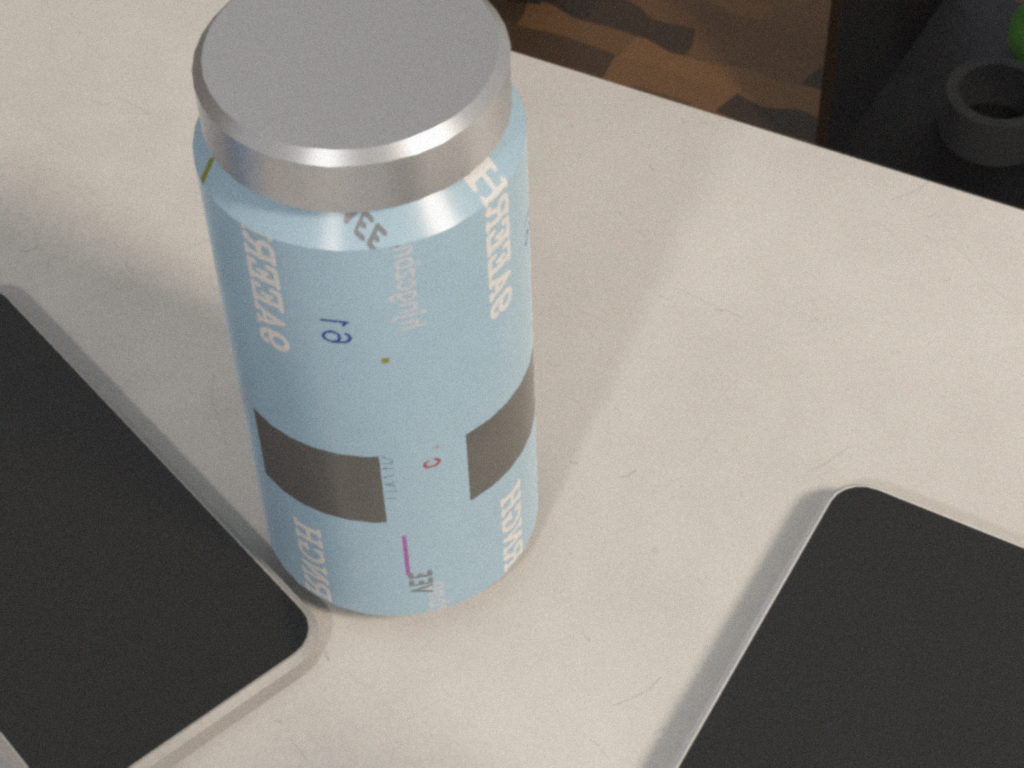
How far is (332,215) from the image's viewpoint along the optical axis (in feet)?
1.195

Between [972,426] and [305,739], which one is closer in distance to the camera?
[305,739]

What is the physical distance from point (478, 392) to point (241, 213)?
6.4 cm

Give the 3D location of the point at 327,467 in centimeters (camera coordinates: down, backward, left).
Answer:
(1.7, -41.4, 3.7)

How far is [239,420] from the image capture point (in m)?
0.496

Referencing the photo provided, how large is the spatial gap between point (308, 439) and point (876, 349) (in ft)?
0.533

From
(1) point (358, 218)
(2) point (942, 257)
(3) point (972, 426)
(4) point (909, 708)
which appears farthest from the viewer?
(2) point (942, 257)

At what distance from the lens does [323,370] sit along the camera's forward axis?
0.391 m

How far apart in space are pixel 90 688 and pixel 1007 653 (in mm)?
195

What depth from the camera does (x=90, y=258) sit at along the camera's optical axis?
533 millimetres

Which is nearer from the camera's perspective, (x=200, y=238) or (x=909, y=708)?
(x=909, y=708)

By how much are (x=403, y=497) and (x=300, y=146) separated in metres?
0.093

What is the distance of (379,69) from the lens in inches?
14.39

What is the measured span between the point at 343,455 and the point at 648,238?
15.0 centimetres

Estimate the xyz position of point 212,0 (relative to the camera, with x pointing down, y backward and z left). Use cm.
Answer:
(-11.2, -60.1, 8.7)

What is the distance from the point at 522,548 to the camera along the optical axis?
0.460 m

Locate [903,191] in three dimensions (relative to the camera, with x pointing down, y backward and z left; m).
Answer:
(-0.051, -0.541, -0.103)

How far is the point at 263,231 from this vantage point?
1.206 ft

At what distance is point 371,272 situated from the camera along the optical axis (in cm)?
36.9

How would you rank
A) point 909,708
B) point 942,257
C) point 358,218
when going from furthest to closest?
point 942,257 → point 909,708 → point 358,218

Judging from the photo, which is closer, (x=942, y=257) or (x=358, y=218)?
(x=358, y=218)

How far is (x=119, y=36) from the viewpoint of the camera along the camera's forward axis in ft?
1.940

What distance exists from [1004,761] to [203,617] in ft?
0.565
